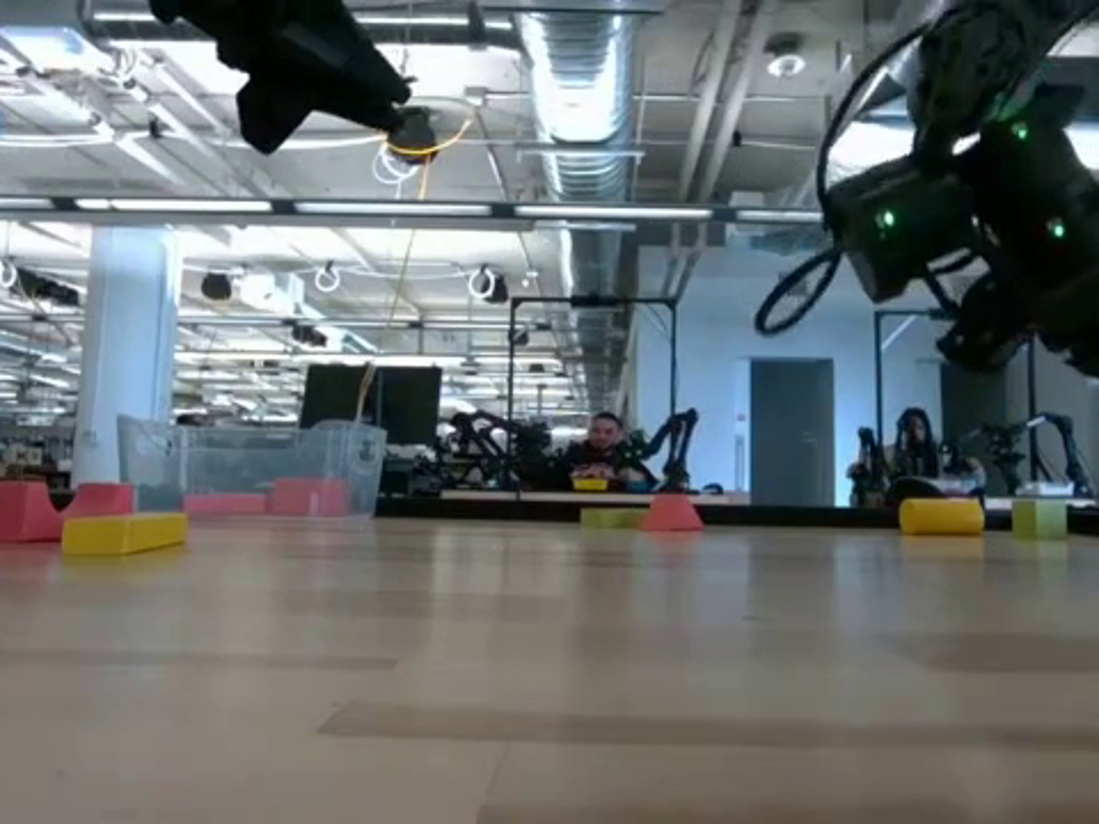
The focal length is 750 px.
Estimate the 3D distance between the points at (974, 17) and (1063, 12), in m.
0.055
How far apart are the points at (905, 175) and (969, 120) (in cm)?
5.6
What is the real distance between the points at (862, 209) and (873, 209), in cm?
0.6
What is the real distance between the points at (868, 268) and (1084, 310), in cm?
12.0
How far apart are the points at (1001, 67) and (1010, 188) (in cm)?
6.8
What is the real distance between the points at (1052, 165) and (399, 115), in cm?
37.4
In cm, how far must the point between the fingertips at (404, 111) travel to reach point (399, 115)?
1.2
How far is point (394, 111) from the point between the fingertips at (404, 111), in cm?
1.4
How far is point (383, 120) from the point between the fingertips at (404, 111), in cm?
1.6
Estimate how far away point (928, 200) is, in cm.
42.1
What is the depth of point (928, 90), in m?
0.431
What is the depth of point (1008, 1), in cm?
41.8
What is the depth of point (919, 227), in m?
0.423
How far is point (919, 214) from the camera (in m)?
0.421
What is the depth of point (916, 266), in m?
0.437
